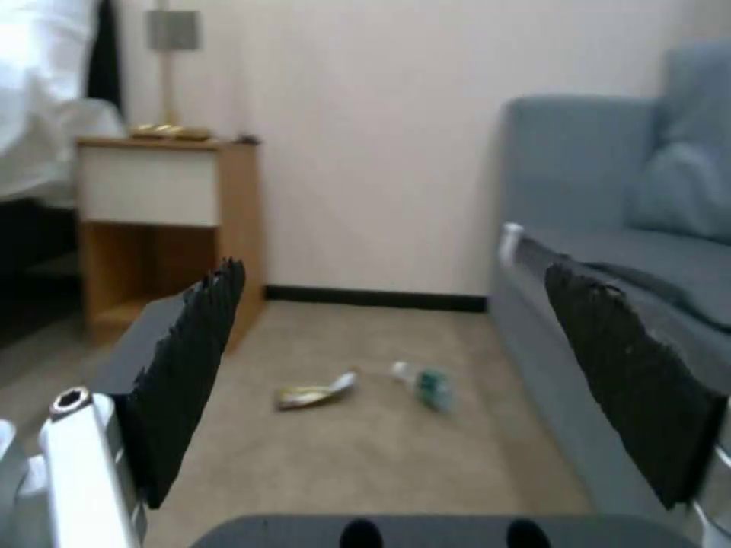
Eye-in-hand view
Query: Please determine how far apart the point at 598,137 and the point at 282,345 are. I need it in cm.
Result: 108.4 cm
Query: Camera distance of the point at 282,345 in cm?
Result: 113.3 cm
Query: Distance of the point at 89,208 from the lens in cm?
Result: 98.8 cm
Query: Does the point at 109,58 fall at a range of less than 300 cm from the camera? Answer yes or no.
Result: yes
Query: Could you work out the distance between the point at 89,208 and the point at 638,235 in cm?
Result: 144.1 cm
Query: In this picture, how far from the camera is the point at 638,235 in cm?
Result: 93.8 cm
